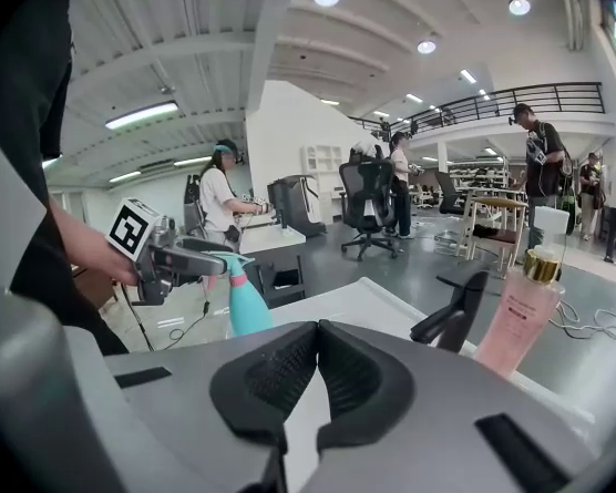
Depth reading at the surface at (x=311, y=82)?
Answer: 16.8 ft
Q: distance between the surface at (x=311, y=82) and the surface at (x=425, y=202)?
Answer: 21.7 ft
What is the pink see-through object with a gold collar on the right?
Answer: A bottle
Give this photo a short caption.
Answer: People working in a large, bright workshop
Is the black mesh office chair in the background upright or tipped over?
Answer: The black mesh office chair is upright.
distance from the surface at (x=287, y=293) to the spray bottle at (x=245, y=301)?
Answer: 3.1 ft
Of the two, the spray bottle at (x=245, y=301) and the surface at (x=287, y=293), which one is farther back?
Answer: The surface at (x=287, y=293)
